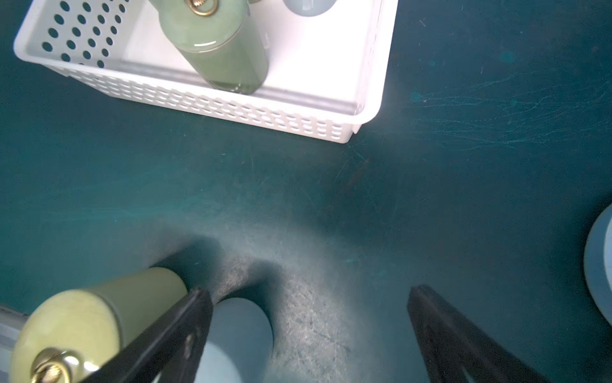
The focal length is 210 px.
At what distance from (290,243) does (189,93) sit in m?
0.174

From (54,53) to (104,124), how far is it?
0.077 meters

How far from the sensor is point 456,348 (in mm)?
68

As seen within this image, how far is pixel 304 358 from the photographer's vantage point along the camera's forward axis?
0.220 m

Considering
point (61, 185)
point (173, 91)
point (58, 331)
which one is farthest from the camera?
point (61, 185)

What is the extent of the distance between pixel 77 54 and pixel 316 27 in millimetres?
275

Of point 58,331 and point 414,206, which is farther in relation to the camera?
point 414,206

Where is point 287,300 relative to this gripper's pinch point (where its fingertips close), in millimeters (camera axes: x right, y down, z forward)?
(-20, 67, 135)

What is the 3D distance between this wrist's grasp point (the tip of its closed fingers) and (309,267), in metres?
0.144

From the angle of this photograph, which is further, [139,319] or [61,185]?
[61,185]

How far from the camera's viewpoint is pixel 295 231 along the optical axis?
242 millimetres

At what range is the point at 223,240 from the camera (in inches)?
9.59

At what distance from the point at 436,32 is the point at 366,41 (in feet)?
0.290

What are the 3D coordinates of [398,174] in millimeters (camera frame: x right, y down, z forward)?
(106, -9, 246)

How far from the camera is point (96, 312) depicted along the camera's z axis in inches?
5.97

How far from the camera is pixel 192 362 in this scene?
0.084 m

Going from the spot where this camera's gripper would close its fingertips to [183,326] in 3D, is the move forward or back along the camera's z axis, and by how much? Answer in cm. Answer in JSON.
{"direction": "back", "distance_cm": 1.7}

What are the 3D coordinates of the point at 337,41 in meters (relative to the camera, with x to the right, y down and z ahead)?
(0.040, -0.169, 0.275)

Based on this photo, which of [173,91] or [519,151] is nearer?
[173,91]

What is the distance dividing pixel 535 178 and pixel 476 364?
0.278 metres

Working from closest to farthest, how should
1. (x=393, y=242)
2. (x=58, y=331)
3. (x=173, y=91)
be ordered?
1. (x=58, y=331)
2. (x=173, y=91)
3. (x=393, y=242)

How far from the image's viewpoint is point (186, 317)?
7.9 cm

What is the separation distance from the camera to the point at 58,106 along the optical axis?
11.03 inches

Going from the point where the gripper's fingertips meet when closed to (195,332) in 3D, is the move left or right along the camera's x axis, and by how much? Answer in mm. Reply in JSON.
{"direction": "left", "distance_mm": 45}

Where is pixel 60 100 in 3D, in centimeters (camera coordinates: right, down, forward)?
(-32.3, -10.0, 28.1)

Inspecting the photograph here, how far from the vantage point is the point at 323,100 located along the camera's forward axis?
0.866 feet

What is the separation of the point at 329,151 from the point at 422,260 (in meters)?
0.151
